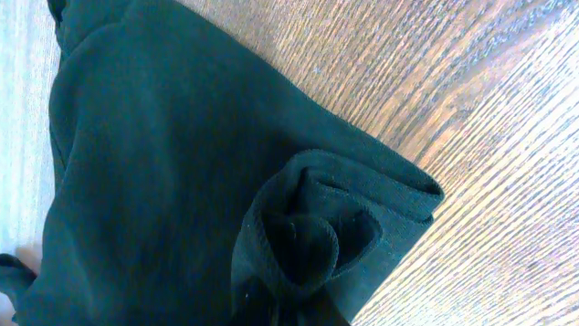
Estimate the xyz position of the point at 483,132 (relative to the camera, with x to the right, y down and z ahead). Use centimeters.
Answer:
(7.2, -1.1, 11.0)

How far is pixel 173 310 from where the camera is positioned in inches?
9.19

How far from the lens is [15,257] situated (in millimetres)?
394

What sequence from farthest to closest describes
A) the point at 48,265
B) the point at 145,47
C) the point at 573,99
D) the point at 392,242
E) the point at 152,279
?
1. the point at 48,265
2. the point at 152,279
3. the point at 145,47
4. the point at 392,242
5. the point at 573,99

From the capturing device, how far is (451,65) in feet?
0.363

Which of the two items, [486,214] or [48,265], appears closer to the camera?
[486,214]

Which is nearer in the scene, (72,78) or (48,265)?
(72,78)

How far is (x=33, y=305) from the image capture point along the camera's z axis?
316 mm

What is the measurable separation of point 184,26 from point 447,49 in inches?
5.24

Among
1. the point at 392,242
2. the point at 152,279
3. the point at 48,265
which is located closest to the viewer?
the point at 392,242

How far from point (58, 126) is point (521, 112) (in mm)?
293

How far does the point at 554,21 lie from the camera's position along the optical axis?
95 millimetres

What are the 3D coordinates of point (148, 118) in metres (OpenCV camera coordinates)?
(-0.091, -0.029, 0.190)

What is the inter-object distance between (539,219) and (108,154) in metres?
0.251

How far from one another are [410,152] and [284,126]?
0.192 ft

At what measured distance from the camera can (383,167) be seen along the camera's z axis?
0.126 metres

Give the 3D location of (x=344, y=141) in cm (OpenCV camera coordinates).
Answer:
(2.4, -1.0, 13.1)

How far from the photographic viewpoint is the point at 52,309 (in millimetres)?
307

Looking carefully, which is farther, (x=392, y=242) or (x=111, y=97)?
(x=111, y=97)

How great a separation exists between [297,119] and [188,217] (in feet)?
0.357

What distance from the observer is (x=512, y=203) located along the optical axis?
111 mm

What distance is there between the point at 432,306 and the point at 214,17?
0.179 meters

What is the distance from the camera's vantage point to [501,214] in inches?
4.45
